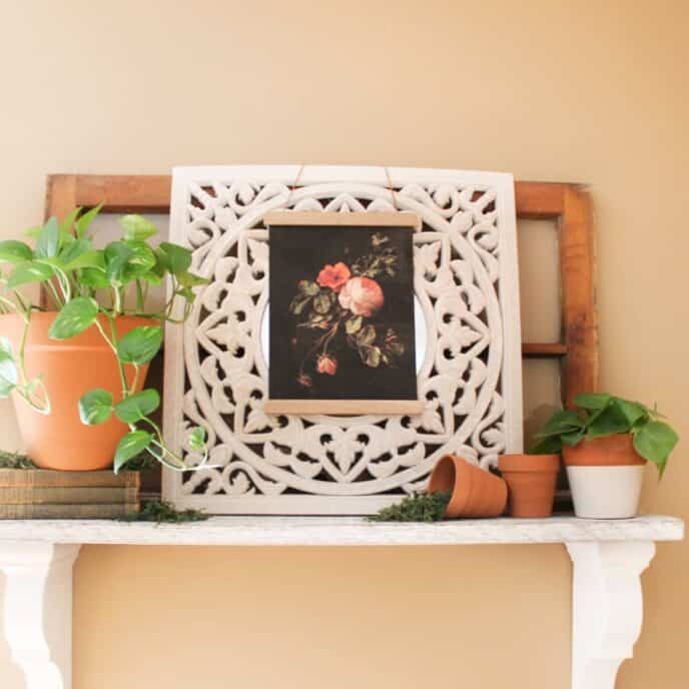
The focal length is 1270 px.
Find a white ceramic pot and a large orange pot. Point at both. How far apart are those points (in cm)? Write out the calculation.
White ceramic pot: pixel (605, 491), depth ≈ 162.3 cm
Large orange pot: pixel (67, 391), depth ≈ 159.3 cm
Difference across the image ≈ 69.5 cm
Depth difference = 162.3 − 159.3 = 3.0 cm
Total distance = √(difference across the image² + depth difference²) = √(69.5² + 3.0²) = 69.6 cm
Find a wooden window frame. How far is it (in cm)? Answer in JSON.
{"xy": [526, 206], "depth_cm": 179.8}
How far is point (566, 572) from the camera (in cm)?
177.4
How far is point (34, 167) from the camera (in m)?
1.802
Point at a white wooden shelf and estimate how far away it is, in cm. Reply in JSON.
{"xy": [319, 531], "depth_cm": 154.9}
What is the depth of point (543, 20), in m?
1.854
